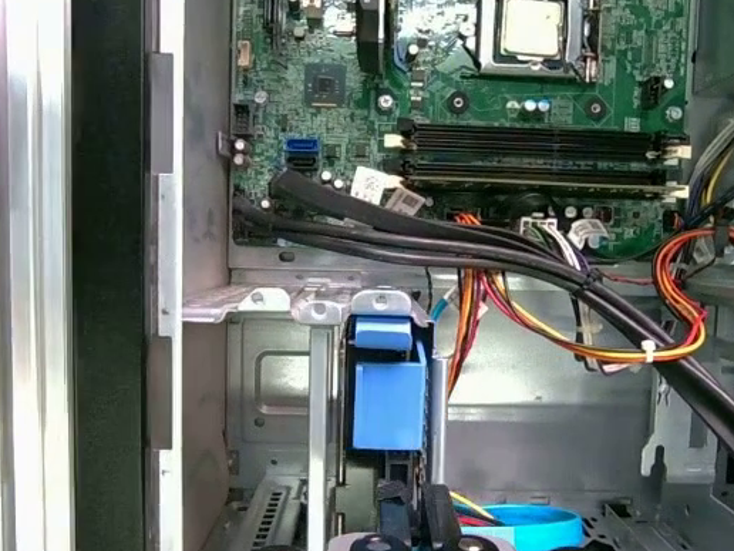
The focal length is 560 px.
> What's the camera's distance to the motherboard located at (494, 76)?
0.300 m or so.
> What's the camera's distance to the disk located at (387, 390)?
0.166 m or so.
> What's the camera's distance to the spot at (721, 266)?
0.307 m or so.
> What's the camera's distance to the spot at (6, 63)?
0.314 m or so.
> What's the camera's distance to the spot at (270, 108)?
0.300 m or so.
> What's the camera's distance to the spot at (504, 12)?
0.293 m or so.
